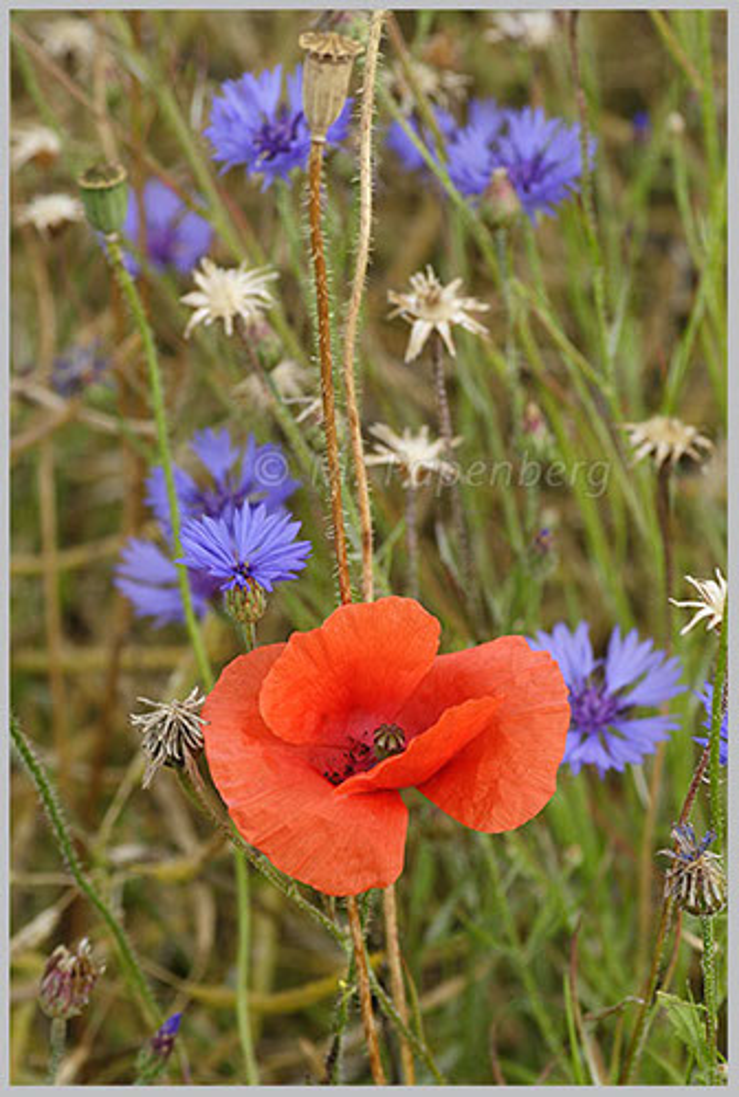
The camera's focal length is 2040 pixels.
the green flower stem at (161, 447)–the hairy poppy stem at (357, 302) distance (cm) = 7.2
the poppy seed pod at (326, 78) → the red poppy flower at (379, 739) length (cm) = 12.2
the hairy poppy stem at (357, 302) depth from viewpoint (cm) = 38.2
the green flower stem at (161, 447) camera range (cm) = 43.5
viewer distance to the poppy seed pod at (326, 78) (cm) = 37.5
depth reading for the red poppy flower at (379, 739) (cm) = 37.3
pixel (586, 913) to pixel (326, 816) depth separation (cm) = 16.5
